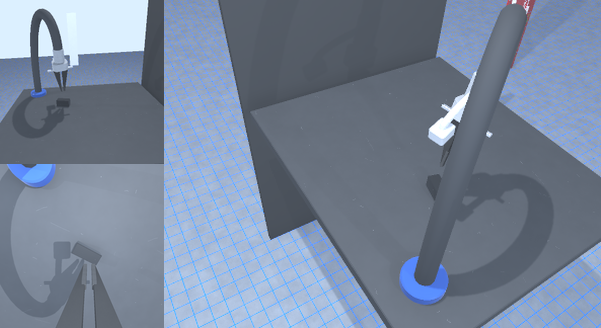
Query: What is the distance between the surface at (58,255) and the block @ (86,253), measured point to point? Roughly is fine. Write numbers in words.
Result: eight centimetres
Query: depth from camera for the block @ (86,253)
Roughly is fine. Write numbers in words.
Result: eighteen centimetres
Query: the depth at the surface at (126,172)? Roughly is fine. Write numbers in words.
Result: eighteen centimetres
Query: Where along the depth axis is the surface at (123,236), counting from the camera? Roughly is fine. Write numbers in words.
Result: twenty-one centimetres
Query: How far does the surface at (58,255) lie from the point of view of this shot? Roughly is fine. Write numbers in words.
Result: twenty-two centimetres
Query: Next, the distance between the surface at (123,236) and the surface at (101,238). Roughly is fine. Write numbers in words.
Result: six centimetres
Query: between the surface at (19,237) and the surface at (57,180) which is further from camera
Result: the surface at (19,237)
